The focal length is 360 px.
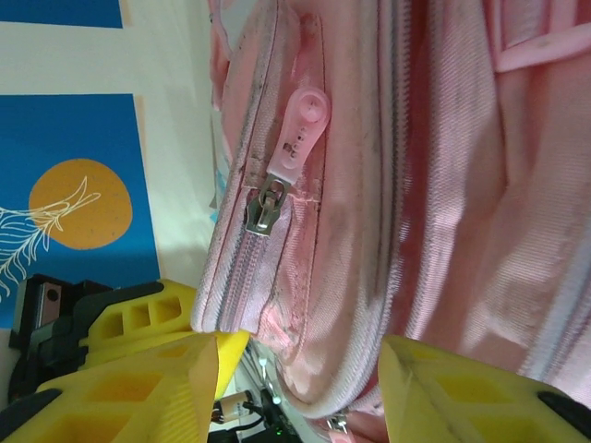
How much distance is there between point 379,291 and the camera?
0.100 meters

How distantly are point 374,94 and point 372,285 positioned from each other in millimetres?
50

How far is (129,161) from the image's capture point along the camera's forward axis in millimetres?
662

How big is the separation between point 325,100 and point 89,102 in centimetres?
65.4

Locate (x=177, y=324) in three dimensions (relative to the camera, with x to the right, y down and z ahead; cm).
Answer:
(-4.9, 4.4, 15.4)

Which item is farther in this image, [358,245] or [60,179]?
[60,179]

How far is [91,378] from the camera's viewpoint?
0.067m

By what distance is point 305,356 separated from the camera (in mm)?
125

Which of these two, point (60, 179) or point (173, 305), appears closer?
point (173, 305)

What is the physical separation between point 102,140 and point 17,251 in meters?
0.236

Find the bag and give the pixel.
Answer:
(443, 185)

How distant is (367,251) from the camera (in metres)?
0.097

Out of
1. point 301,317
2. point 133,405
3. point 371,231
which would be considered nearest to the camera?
point 133,405

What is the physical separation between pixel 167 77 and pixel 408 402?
713 millimetres

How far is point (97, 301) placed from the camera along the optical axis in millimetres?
159

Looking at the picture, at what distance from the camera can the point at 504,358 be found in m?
0.093

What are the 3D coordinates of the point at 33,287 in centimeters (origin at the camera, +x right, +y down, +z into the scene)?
(-12.9, 3.3, 17.8)

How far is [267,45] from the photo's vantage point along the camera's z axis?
0.106 meters
